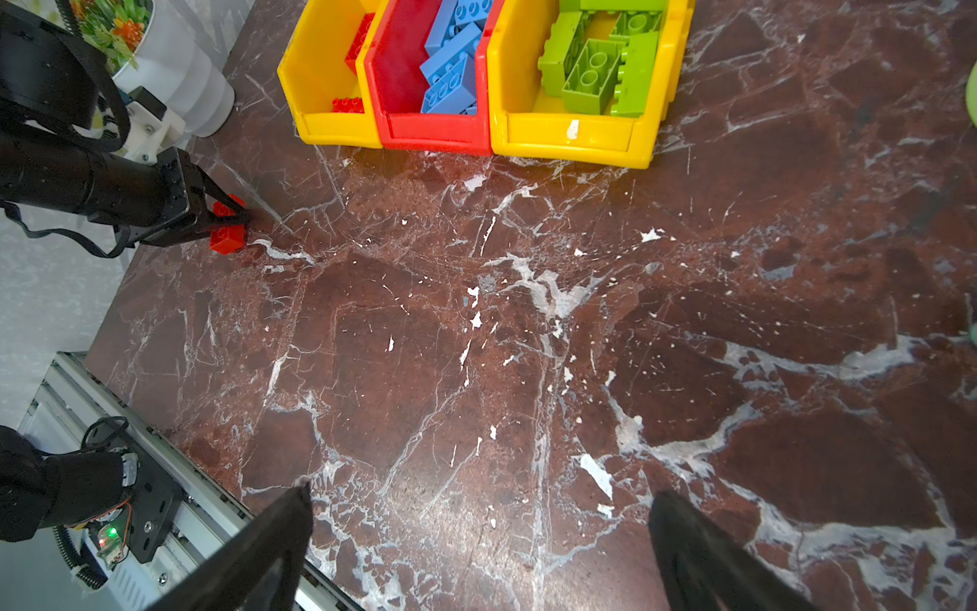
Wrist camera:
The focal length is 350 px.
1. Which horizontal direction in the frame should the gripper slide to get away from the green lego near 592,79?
left
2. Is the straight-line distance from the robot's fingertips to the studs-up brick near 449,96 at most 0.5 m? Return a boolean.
True
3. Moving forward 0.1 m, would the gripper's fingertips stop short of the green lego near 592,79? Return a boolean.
True
